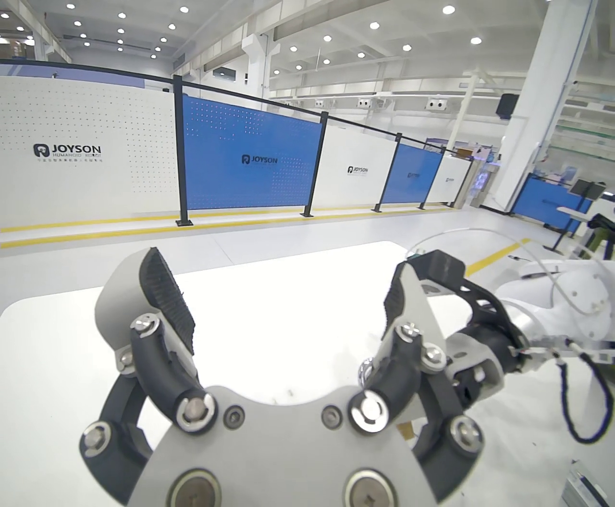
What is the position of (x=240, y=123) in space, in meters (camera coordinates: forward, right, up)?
(1.993, -0.444, 1.171)

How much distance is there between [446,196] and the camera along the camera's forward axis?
4469mm

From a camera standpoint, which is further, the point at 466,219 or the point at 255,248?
the point at 466,219

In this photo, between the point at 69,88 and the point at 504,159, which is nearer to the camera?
the point at 69,88

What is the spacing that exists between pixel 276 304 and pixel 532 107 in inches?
246.58

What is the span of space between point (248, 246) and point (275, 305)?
1507mm

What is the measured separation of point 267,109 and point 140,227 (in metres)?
1.609

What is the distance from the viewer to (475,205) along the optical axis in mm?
4788

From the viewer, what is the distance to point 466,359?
0.656 feet

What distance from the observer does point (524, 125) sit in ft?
12.887

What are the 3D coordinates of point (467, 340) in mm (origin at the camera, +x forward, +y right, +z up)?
(221, 176, -84)

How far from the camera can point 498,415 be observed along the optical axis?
307mm

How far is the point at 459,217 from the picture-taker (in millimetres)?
3966

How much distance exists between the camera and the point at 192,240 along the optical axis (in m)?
1.843

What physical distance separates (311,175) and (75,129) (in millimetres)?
2107

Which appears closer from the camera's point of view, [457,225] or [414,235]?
[414,235]

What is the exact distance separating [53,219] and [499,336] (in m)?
2.451

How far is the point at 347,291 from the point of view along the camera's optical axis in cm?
52.2

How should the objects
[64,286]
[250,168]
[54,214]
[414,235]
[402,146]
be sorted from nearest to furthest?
[64,286], [54,214], [250,168], [414,235], [402,146]

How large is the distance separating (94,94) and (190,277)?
1816 millimetres

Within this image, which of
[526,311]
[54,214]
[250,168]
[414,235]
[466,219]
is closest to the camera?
[526,311]

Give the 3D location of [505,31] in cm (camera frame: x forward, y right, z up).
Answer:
(429.2, 467.1, 489.4)

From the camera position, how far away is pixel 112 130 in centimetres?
155.1
